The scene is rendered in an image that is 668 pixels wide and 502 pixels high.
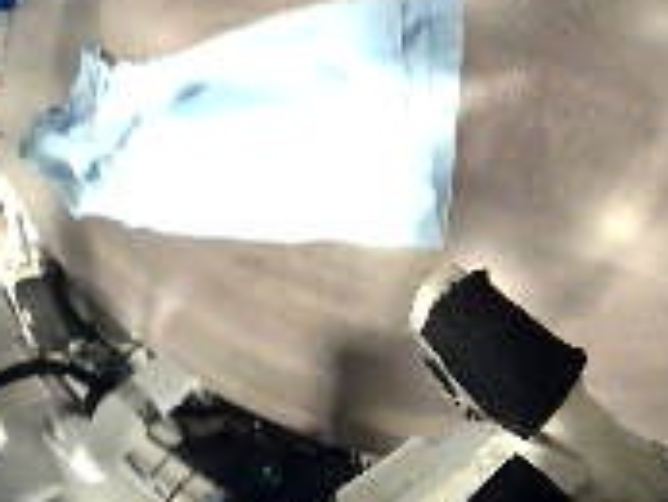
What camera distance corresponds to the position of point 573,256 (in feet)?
0.54

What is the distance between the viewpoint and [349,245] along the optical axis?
22.3cm

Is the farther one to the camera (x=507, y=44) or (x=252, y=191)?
(x=252, y=191)

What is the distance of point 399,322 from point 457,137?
0.497 ft

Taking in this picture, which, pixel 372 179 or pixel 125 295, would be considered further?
pixel 125 295

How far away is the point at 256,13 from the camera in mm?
172

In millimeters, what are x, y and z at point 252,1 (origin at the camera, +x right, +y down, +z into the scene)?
(-69, -185, 169)

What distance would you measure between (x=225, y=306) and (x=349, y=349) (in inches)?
5.41

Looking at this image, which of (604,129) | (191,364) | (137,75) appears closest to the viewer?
(604,129)

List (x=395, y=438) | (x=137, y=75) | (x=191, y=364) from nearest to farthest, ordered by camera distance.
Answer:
(x=137, y=75), (x=395, y=438), (x=191, y=364)

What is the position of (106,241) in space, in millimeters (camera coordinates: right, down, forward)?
(-334, 3, 373)

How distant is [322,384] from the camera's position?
307mm

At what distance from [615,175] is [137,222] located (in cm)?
43.0

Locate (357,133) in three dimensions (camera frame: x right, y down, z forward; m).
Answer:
(0.014, -0.074, 0.173)

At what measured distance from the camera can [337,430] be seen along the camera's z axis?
339 millimetres

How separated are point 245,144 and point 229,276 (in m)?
0.14

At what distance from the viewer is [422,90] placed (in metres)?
0.15

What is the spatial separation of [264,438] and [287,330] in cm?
38.7

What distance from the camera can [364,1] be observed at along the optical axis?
130 millimetres

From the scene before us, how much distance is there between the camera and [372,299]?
23.7 centimetres

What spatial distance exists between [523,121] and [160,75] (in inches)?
11.48

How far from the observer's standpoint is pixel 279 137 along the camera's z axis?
193 millimetres

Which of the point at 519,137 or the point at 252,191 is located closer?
the point at 519,137
